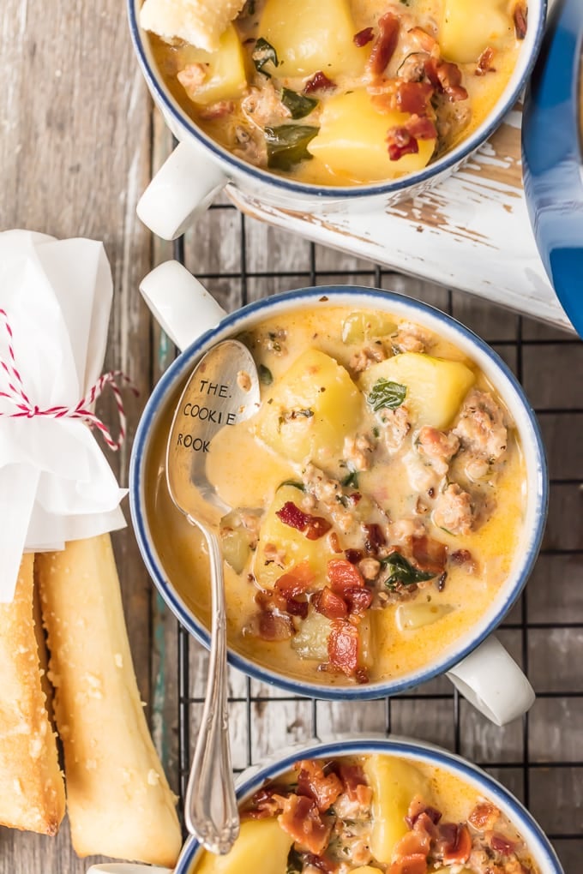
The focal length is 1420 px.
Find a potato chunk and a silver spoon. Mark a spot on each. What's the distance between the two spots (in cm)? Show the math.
Potato chunk: at (363, 140), depth ≈ 41.5 cm
Silver spoon: at (205, 508), depth ≈ 43.8 cm
Offset across the image ≈ 11.9 cm
Depth offset = 43.8 − 41.5 = 2.3 cm
Total distance = √(offset across the image² + depth offset²) = √(11.9² + 2.3²) = 12.1 cm
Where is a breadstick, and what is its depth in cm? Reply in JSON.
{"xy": [102, 712], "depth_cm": 48.0}
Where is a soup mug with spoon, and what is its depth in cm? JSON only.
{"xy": [473, 643], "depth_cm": 42.6}
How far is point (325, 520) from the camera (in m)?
0.436
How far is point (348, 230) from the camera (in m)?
0.467
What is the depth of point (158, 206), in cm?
42.4
